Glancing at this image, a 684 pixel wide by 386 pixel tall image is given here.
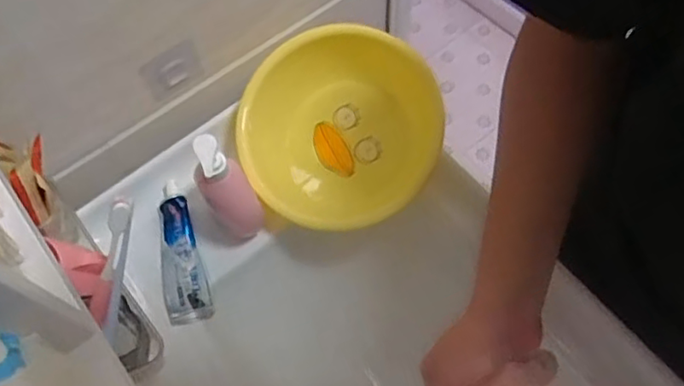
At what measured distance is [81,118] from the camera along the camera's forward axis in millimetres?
648

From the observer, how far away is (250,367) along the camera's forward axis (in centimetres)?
72.9

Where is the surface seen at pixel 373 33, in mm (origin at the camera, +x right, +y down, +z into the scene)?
(37, -184, 708)

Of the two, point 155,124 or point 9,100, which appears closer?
point 9,100

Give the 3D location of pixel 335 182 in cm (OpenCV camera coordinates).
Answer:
(-0.8, -1.3, 72.7)

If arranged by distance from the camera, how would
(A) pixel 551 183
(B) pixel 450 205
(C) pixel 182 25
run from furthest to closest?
(B) pixel 450 205 → (C) pixel 182 25 → (A) pixel 551 183

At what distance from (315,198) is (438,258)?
0.714 feet

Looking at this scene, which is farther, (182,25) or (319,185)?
(319,185)

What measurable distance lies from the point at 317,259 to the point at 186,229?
0.17 m

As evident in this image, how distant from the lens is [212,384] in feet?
2.28

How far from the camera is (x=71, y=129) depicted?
0.65m

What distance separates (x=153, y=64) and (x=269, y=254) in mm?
253

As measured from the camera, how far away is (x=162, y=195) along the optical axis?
0.72m

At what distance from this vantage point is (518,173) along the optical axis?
50.6 cm

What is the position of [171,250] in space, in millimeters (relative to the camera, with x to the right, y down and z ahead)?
(-195, 65, 695)

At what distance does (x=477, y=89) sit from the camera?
163.8 centimetres

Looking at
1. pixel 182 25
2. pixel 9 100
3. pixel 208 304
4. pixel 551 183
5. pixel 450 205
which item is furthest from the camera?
pixel 450 205

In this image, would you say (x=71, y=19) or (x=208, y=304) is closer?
(x=71, y=19)

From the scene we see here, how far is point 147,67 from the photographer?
0.65 meters

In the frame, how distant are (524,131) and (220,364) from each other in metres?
0.43

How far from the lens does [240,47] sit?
2.375 ft

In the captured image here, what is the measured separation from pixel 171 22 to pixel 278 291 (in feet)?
1.10

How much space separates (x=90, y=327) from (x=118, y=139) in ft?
1.43
